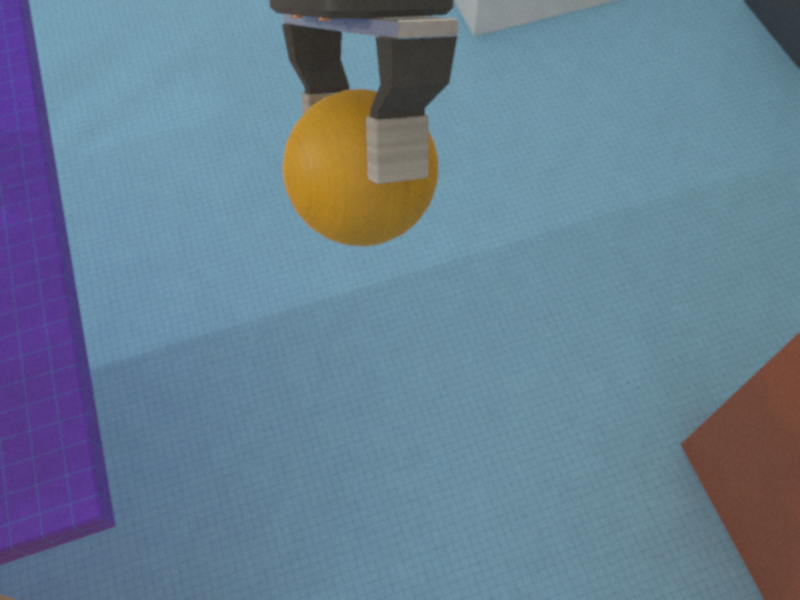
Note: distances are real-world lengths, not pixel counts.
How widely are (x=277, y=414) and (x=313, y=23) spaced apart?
930mm

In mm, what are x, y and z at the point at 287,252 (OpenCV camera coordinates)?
(-199, -84, 1338)

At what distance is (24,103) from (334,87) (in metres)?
0.458

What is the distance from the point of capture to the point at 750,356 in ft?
4.078

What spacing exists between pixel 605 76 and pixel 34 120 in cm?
117.8

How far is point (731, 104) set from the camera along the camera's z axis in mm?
1504

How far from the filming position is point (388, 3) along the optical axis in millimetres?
275

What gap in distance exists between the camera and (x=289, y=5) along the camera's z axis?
306 mm

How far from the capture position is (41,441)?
0.535 metres

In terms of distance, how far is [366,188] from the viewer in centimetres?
30.8

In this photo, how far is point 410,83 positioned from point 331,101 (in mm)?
59

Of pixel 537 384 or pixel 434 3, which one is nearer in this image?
pixel 434 3

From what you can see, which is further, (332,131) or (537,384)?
(537,384)

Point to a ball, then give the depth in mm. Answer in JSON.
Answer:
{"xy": [342, 176], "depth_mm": 306}

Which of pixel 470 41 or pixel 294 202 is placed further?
pixel 470 41

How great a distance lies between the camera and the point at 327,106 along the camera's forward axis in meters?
0.316

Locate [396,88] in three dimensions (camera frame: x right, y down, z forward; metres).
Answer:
(-0.001, -0.075, 0.269)

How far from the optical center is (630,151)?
1447mm
